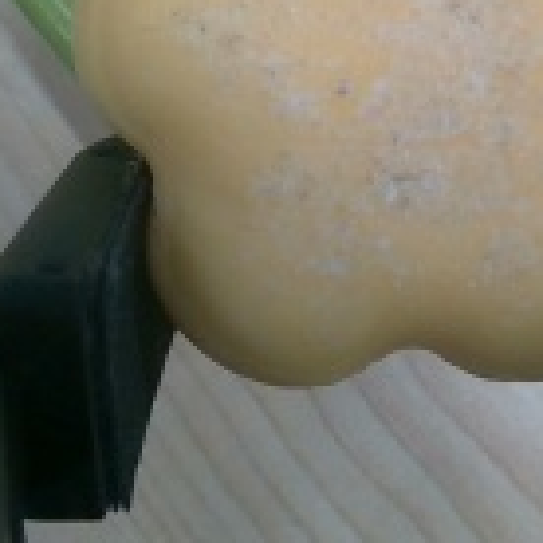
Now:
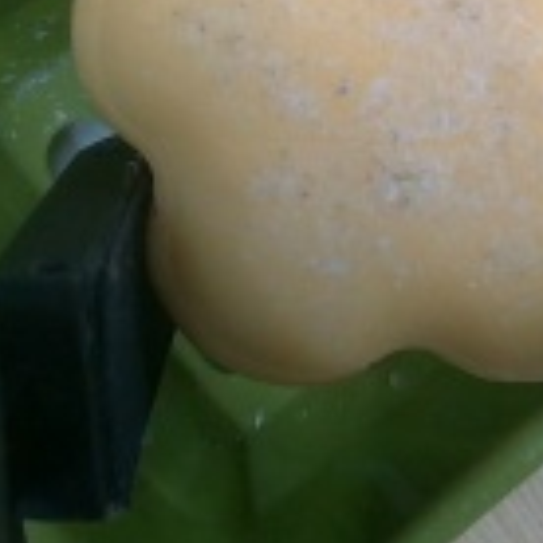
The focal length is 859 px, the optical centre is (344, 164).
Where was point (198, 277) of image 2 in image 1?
on the gripper
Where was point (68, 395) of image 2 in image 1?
on the gripper
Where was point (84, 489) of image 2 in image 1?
on the gripper
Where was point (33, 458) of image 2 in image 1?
on the gripper
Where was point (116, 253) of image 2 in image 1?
on the gripper
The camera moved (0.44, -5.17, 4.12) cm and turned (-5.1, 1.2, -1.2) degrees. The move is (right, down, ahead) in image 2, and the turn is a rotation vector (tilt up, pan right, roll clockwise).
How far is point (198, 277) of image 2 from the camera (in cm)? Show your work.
Same point in image 1: it moves with the camera, so can't triangulate
Estimated depth ≈ 6.6 cm
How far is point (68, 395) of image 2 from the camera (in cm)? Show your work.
Same point in image 1: it moves with the camera, so can't triangulate
Estimated depth ≈ 6.2 cm
